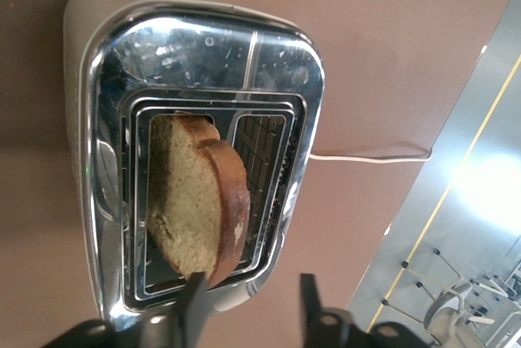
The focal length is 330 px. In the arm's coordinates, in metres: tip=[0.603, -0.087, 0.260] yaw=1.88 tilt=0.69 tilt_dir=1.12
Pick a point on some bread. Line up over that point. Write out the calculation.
Bread: pixel (195, 200)
Where the gripper would land: (228, 251)
Offset right in the picture ≈ -0.007 m
Offset up in the picture ≈ 0.022 m
Picture right, in the arm's axes = (cos(yaw), sin(yaw)) = (cos(1.88), sin(1.88)) = (-0.304, 0.953)
Picture up, in the arm's axes = (-sin(yaw), cos(yaw)) = (-0.953, -0.304)
Move = offset right * picture right + offset up * picture up = -0.007 * (-0.304, 0.953) + 0.022 * (-0.953, -0.304) = (-0.019, -0.013) m
Goal = tip + move = (0.603, -0.087) + (-0.019, -0.013) = (0.584, -0.100) m
Length of the move = sqrt((-0.019)^2 + (-0.013)^2) = 0.023 m
Lined up before the move (within 0.02 m)? 0.023 >= 0.02, so no
